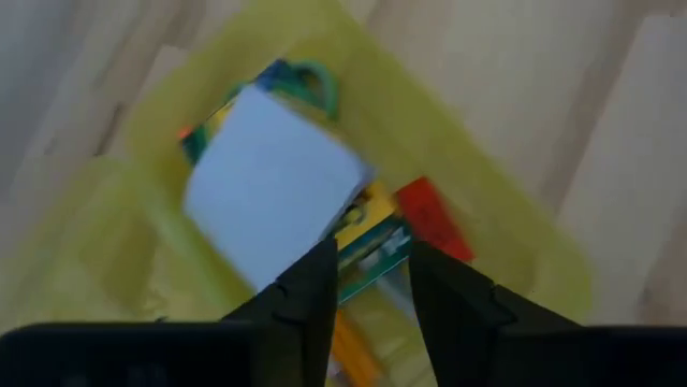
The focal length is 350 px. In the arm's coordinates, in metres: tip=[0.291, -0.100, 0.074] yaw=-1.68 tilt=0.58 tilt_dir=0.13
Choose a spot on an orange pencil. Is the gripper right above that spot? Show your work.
Orange pencil: at (349, 355)
Spot straight below the gripper: (388, 262)
Gap right in the image ≈ -0.023 m
Gap up in the image ≈ -0.048 m
Image right, in the arm's axes = (cos(yaw), sin(yaw)) = (cos(-1.68), sin(-1.68)) = (-0.109, -0.994)
Image up, in the arm's axes = (-sin(yaw), cos(yaw)) = (0.994, -0.109)
Move = gap right · image right + gap up · image up = -0.023 · (-0.109, -0.994) + (-0.048) · (0.994, -0.109) = (-0.045, 0.028) m
Target = tip + move = (0.291, -0.100) + (-0.045, 0.028) = (0.246, -0.072) m
Length of the move = √((-0.045)² + 0.028²) = 0.053 m
Lined up (within 0.02 m)? 0.053 ≥ 0.02, so no
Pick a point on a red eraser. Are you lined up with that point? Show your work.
Red eraser: at (429, 216)
Spot straight below the gripper: (388, 262)
Gap right in the image ≈ 0.023 m
Gap up in the image ≈ 0.024 m
Image right, in the arm's axes = (cos(yaw), sin(yaw)) = (cos(-1.68), sin(-1.68)) = (-0.109, -0.994)
Image up, in the arm's axes = (-sin(yaw), cos(yaw)) = (0.994, -0.109)
Move = gap right · image right + gap up · image up = 0.023 · (-0.109, -0.994) + 0.024 · (0.994, -0.109) = (0.021, -0.025) m
Target = tip + move = (0.291, -0.100) + (0.021, -0.025) = (0.312, -0.125) m
Length of the move = √(0.021² + (-0.025)²) = 0.033 m
Lined up (within 0.02 m)? 0.033 ≥ 0.02, so no
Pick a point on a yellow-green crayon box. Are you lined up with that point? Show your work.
Yellow-green crayon box: at (370, 242)
Spot straight below the gripper: (388, 262)
Gap right in the image ≈ -0.007 m
Gap up in the image ≈ 0.010 m
Image right, in the arm's axes = (cos(yaw), sin(yaw)) = (cos(-1.68), sin(-1.68)) = (-0.109, -0.994)
Image up, in the arm's axes = (-sin(yaw), cos(yaw)) = (0.994, -0.109)
Move = gap right · image right + gap up · image up = -0.007 · (-0.109, -0.994) + 0.010 · (0.994, -0.109) = (0.011, 0.006) m
Target = tip + move = (0.291, -0.100) + (0.011, 0.006) = (0.302, -0.094) m
Length of the move = √(0.011² + 0.006²) = 0.013 m
Lined up (within 0.02 m)? 0.013 < 0.02, so yes
